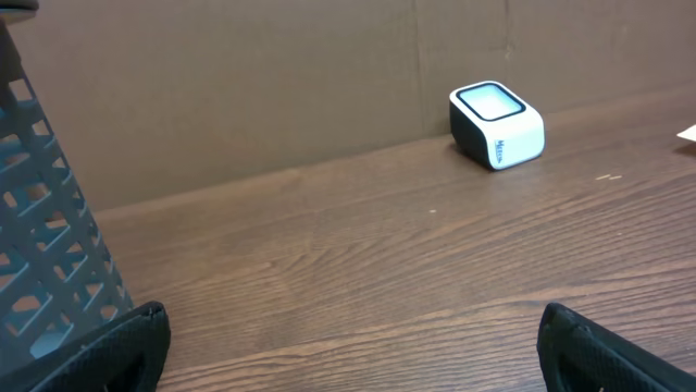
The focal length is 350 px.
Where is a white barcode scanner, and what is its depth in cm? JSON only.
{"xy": [496, 124], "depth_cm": 46.5}
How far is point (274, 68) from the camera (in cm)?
56.0
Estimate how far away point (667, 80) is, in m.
0.608
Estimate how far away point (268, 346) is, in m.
0.304
